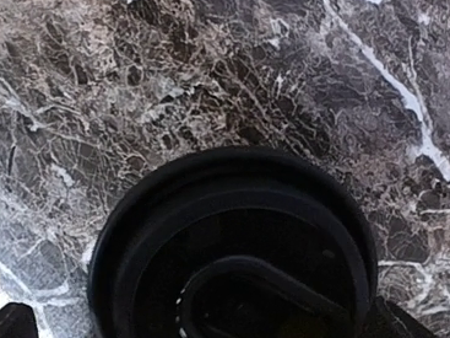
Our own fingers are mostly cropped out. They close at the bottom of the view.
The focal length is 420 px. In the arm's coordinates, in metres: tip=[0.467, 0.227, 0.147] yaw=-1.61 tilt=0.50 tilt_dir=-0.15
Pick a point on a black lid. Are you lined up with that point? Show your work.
Black lid: pixel (234, 277)
Going straight down, the gripper lands at: (197, 317)
Error right in the image ≈ 0.010 m
Error up in the image ≈ 0.011 m
Image right, in the arm's axes = (cos(yaw), sin(yaw)) = (cos(-1.61), sin(-1.61)) = (-0.039, -0.999)
Image up, in the arm's axes = (-sin(yaw), cos(yaw)) = (0.999, -0.039)
Move = error right · image right + error up · image up = 0.010 · (-0.039, -0.999) + 0.011 · (0.999, -0.039) = (0.011, -0.010) m
Target = tip + move = (0.467, 0.227) + (0.011, -0.010) = (0.478, 0.217) m
Distance to move = √(0.011² + (-0.010)²) = 0.015 m
Lined up (within 0.02 m)? 0.015 < 0.02, so yes
